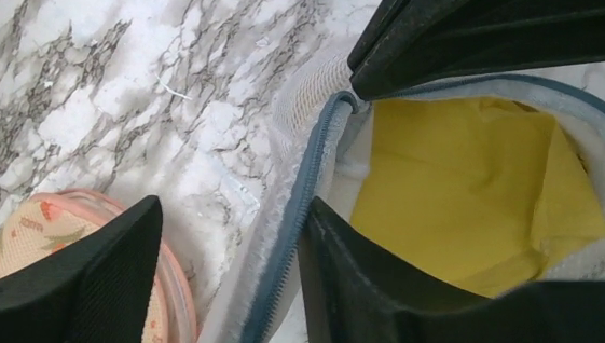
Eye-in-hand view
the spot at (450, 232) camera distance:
11.3 inches
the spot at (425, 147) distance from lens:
10.9 inches
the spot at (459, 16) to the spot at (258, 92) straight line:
9.5 inches
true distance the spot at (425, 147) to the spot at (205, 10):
8.2 inches
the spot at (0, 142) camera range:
15.2 inches
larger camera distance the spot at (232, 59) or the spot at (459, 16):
the spot at (232, 59)
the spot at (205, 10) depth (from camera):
14.4 inches
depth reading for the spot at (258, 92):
14.2 inches
